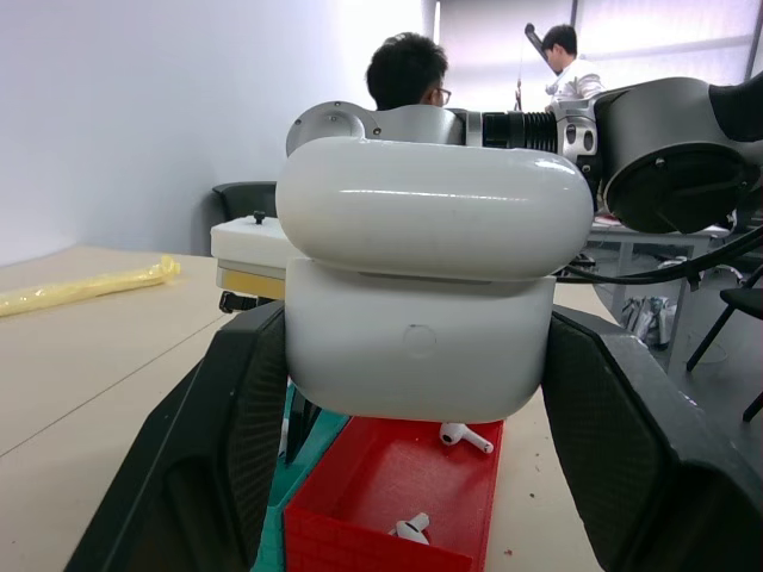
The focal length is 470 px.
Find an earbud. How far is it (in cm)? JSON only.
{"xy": [451, 431], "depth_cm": 32.7}
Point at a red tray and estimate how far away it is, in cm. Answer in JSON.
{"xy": [388, 471], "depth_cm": 30.4}
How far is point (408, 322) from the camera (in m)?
0.083
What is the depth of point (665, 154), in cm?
22.4
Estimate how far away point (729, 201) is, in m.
0.233
